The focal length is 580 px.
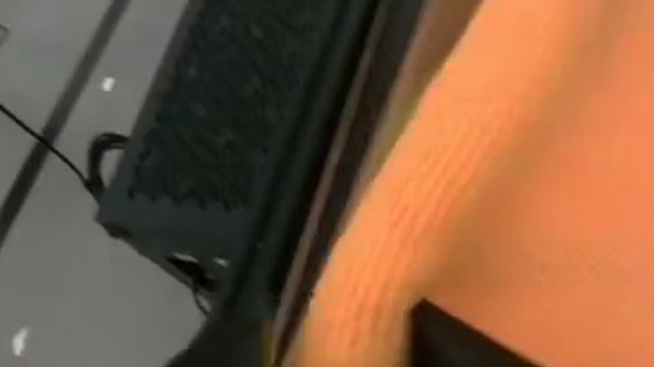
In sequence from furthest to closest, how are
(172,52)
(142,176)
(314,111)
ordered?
(172,52), (142,176), (314,111)

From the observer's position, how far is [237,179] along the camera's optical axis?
615 mm

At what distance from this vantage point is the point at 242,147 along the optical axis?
0.63 metres

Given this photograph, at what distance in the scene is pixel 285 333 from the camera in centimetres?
20.2

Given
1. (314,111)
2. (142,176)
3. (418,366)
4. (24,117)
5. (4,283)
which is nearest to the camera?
(418,366)

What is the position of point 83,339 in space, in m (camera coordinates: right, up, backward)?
(-0.562, -0.358, -1.273)

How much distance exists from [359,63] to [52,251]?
1378 mm

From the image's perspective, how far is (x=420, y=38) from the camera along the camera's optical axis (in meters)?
0.19

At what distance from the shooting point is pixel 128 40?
1692 millimetres

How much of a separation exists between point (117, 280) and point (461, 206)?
1343 mm

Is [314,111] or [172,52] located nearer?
[314,111]

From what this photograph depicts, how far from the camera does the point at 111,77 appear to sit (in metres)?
1.64

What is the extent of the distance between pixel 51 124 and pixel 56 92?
120mm

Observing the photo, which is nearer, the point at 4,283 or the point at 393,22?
the point at 393,22

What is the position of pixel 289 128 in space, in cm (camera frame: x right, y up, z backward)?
(-1.6, 2.2, -23.9)

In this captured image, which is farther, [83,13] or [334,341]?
[83,13]

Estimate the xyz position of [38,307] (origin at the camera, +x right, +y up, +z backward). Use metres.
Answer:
(-0.706, -0.301, -1.346)

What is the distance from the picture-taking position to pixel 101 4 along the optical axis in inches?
70.98

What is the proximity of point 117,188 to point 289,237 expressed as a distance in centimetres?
49.7

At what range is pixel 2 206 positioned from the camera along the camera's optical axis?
152.4 centimetres

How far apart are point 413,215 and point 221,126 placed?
578 mm

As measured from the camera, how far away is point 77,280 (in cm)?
135.0

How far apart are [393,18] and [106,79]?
1551 mm
